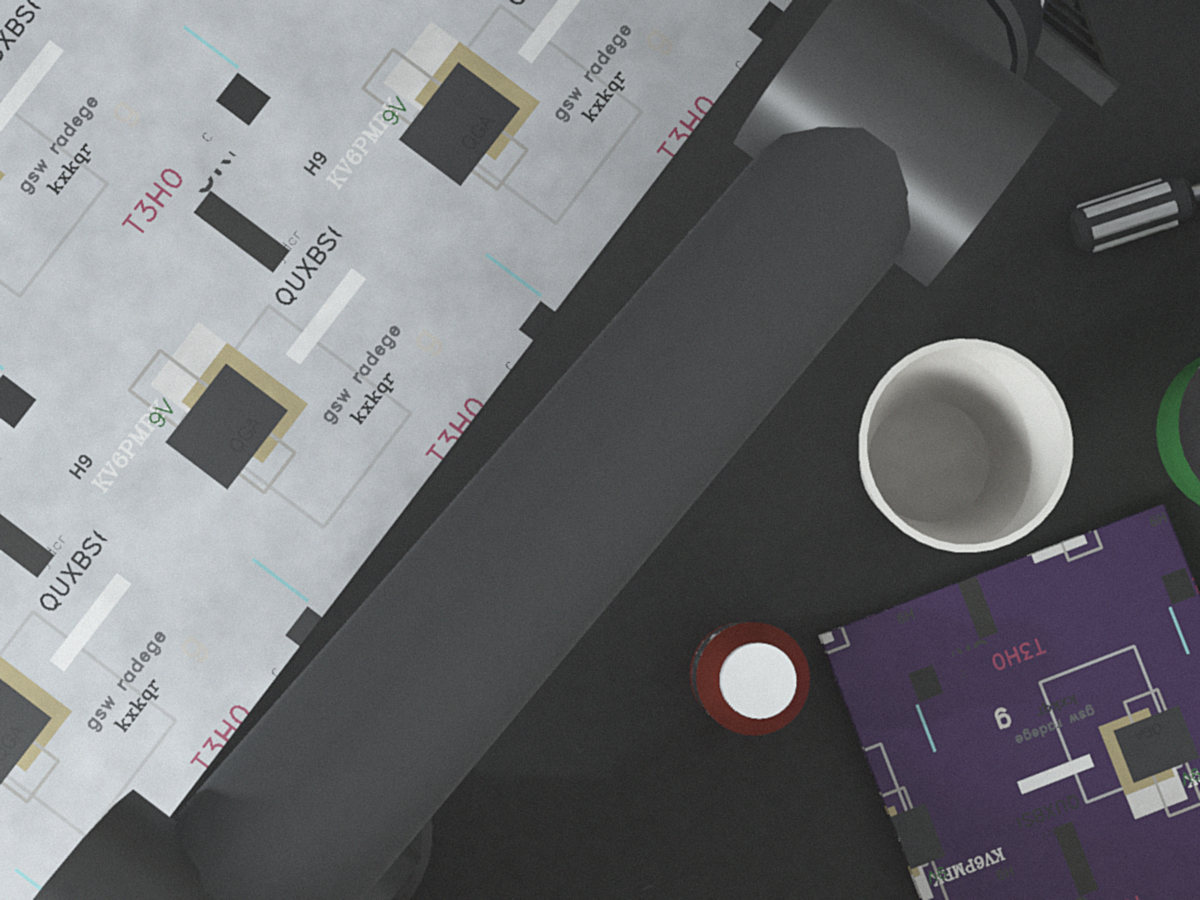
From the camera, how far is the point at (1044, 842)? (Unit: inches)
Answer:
41.8 inches
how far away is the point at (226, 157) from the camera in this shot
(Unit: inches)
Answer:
68.6 inches
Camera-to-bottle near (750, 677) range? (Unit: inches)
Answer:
38.6 inches
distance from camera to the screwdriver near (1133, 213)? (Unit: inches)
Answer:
42.1 inches
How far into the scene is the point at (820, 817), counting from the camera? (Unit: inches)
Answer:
42.2 inches
